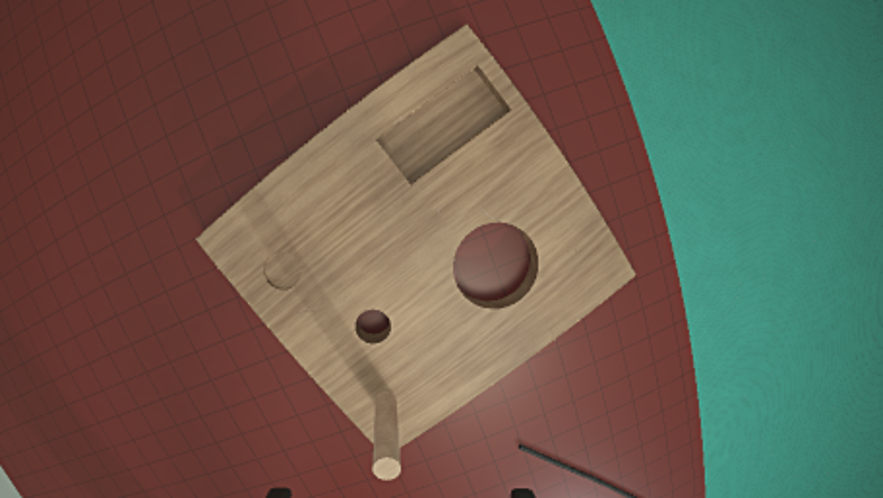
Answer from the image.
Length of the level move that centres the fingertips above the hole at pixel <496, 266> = 65 millimetres
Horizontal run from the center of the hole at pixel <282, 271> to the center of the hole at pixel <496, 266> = 118 millimetres
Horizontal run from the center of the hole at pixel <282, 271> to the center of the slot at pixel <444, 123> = 118 millimetres
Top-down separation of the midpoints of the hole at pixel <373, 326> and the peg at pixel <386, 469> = 47 millimetres
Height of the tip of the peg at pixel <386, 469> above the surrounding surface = 70 millimetres
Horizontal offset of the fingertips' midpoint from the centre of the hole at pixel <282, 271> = 65 millimetres
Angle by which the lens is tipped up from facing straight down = 12 deg
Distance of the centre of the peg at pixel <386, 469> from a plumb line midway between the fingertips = 53 millimetres
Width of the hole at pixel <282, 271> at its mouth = 21 millimetres
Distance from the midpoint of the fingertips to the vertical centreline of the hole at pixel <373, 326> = 12 millimetres
